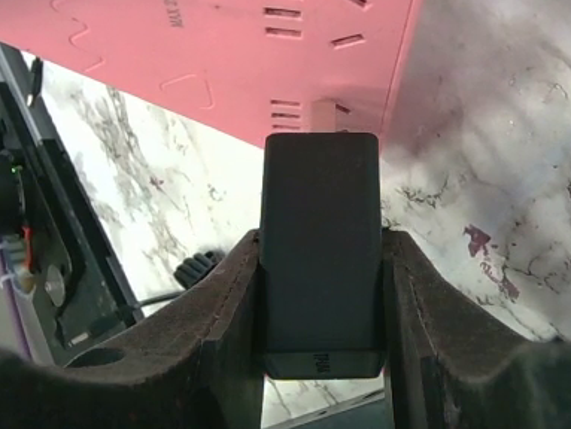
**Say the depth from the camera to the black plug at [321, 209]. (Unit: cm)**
12.4cm

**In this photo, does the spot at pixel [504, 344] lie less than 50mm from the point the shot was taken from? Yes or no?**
no

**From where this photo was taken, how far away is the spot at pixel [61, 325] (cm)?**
46.3cm

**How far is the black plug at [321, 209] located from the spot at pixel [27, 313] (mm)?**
466mm

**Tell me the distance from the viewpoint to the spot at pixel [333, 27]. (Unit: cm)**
12.1cm

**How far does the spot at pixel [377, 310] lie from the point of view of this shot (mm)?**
115mm

